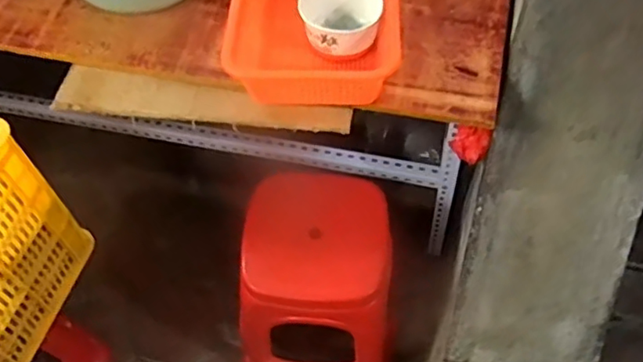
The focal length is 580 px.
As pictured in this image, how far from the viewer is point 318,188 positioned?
1.07 metres

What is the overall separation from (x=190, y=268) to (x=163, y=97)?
69.6 cm

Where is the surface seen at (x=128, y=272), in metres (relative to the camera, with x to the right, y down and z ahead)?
(-0.484, 0.233, 1.466)

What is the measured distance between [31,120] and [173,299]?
1.749 ft

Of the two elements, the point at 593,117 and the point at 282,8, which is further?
the point at 282,8

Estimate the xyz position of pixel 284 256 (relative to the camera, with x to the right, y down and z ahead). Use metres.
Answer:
(-0.065, 0.138, 1.036)

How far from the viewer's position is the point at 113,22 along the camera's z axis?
1.02 metres

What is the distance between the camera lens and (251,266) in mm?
1017

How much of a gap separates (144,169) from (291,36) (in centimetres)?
74.9

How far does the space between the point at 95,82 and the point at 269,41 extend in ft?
0.95

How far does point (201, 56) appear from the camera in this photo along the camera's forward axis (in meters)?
0.96

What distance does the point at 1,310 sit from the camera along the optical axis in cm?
85.6

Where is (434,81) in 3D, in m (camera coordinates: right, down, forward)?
(0.176, -0.151, 0.910)

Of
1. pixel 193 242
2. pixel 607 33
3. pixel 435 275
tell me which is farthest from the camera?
pixel 193 242

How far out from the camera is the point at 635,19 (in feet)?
2.79

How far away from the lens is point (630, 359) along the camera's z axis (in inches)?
51.08

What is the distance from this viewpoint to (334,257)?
3.436ft

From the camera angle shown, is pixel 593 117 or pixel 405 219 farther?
pixel 405 219

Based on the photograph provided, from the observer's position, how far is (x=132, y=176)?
155.1 centimetres

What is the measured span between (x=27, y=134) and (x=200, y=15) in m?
0.63

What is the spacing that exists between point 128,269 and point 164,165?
0.981ft

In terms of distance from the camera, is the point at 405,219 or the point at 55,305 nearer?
the point at 55,305

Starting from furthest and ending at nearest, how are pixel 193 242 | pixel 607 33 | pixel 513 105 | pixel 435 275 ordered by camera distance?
pixel 193 242
pixel 435 275
pixel 513 105
pixel 607 33
